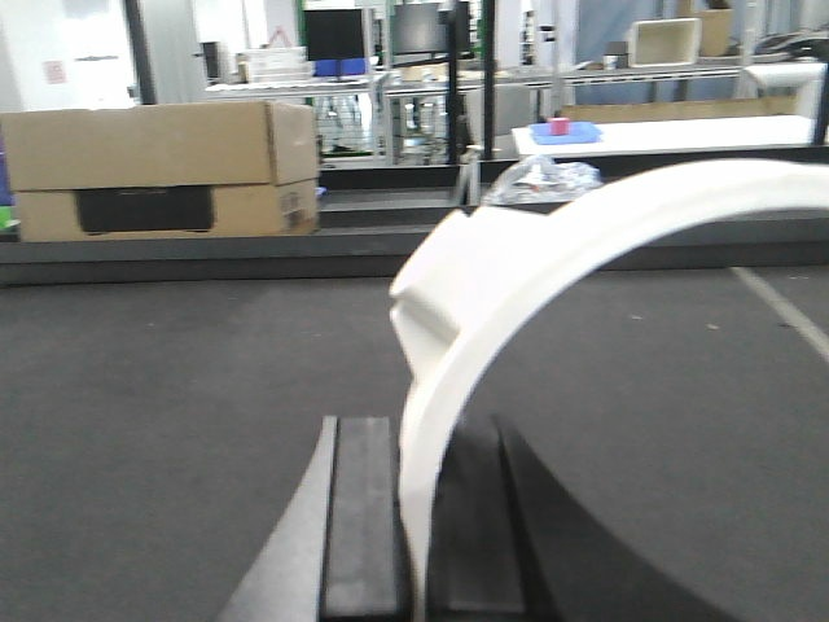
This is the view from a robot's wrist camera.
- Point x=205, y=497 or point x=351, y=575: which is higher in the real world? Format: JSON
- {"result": "point x=351, y=575"}
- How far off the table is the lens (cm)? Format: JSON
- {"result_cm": 39.8}
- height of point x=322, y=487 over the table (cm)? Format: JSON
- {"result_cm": 33.7}
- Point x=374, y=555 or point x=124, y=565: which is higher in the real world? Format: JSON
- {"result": "point x=374, y=555"}
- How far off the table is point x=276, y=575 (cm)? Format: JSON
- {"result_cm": 33.7}
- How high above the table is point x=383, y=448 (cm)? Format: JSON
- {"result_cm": 33.8}
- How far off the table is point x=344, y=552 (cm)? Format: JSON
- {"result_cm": 33.6}
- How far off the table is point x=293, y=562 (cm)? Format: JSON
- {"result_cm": 33.7}
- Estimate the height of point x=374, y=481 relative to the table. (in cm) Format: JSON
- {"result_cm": 33.8}
